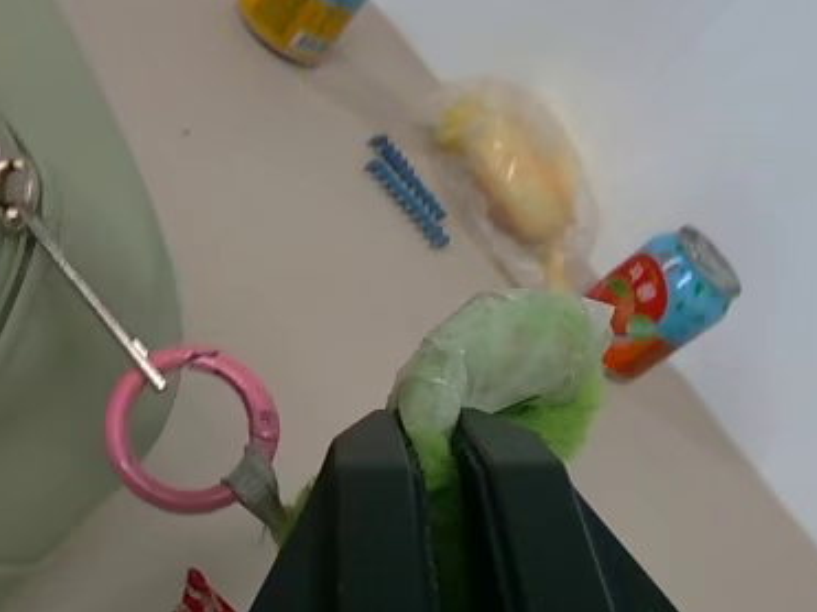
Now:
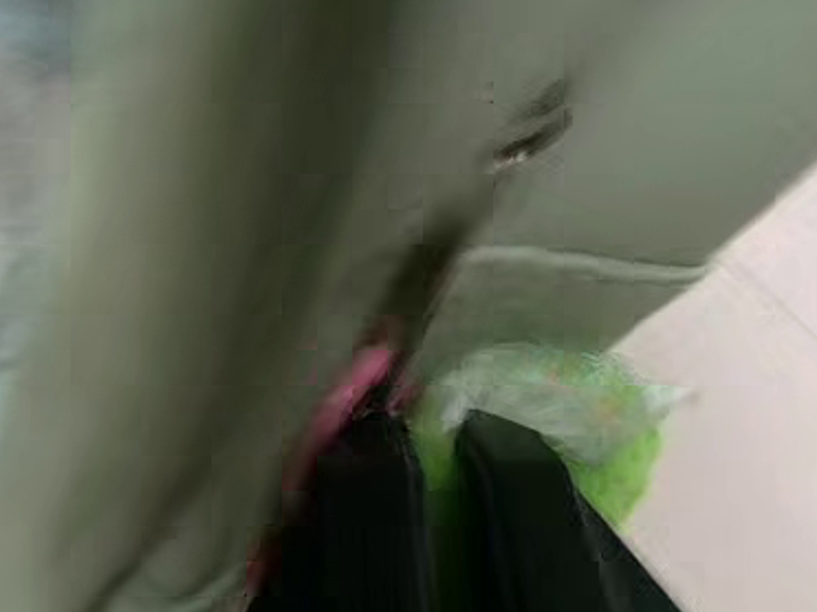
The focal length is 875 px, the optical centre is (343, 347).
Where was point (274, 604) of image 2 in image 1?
on the gripper
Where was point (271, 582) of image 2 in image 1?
on the gripper
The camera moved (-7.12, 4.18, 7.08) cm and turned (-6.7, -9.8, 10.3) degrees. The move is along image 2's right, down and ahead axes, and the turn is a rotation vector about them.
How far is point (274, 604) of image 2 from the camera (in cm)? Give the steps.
Same point in image 1: it moves with the camera, so can't triangulate
Depth by eye ~ 6.8 cm
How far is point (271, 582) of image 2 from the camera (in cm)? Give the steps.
Same point in image 1: it moves with the camera, so can't triangulate
Depth by eye ~ 7.0 cm
